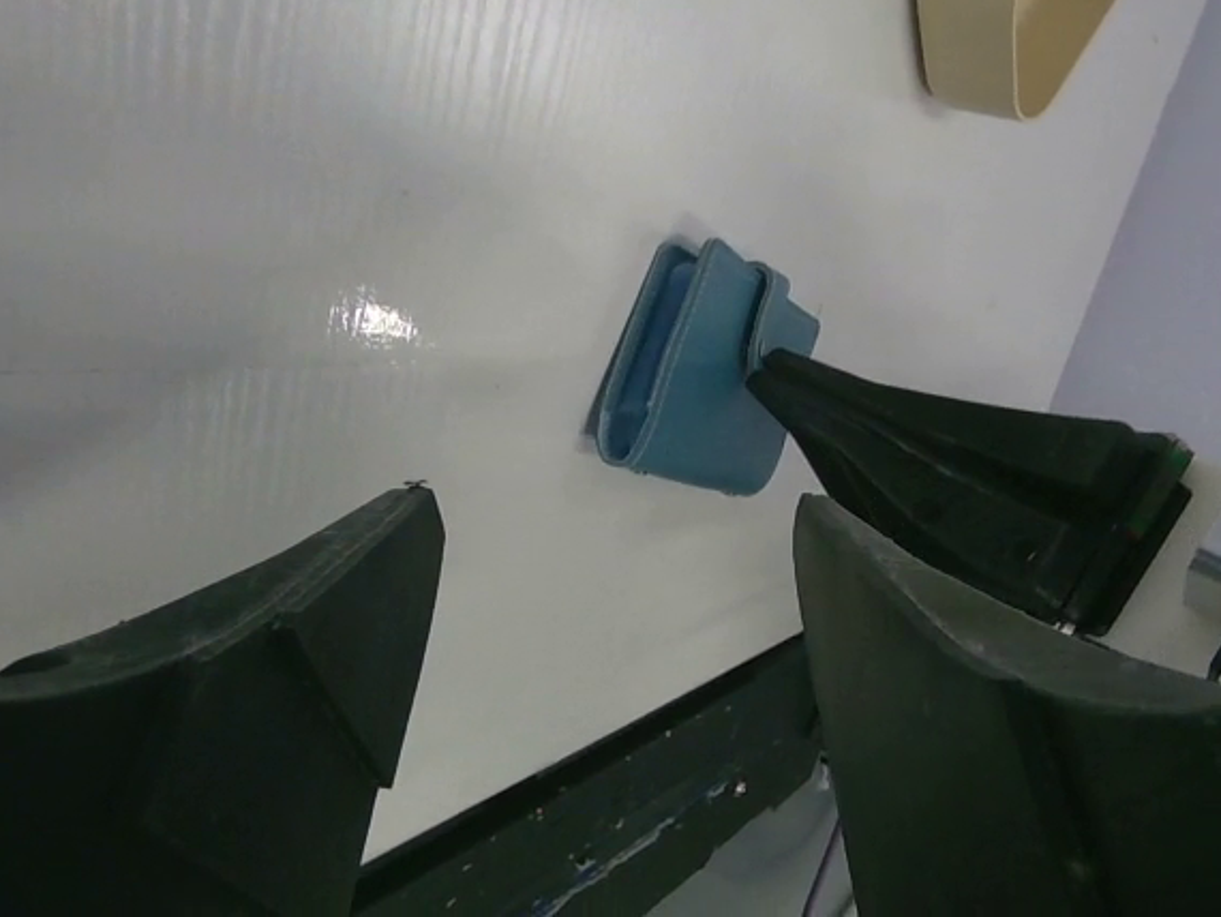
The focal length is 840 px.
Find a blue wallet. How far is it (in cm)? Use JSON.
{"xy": [680, 418], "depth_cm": 27.1}
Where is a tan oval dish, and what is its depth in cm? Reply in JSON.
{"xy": [1012, 16], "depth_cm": 30.1}
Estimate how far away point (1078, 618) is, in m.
0.228
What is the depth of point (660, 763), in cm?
40.8
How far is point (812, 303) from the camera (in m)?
0.357
